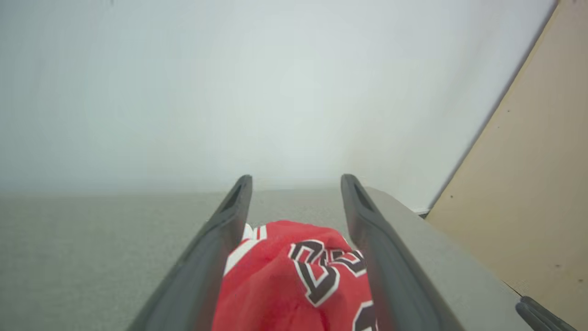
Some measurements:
Distance from camera to the surface at column 270, row 131 minus distance to the garment at column 285, row 285: what is it (centimeters)?
40.7 cm
Which is closer: the surface at column 293, row 269, the surface at column 120, row 52?
the surface at column 293, row 269
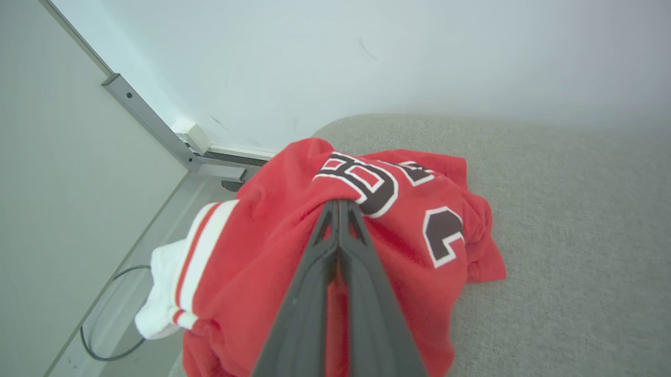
Distance from camera to the surface at column 260, row 20 minus distance to the surface at column 604, row 231: what is it (centimeters)?
21.0 cm
Which is closer: the white wall at column 366, row 52, the metal rail at column 152, row 123?
the white wall
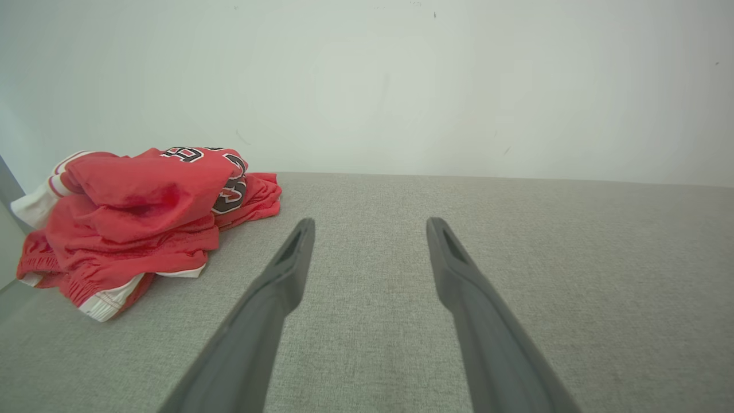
Distance from camera to the surface at column 116, row 57 minus distance to the surface at column 255, row 266: what is it (centimeters)?
27.5 cm
Which is closer: the surface at column 283, row 228, the garment at column 137, row 218?
the garment at column 137, row 218
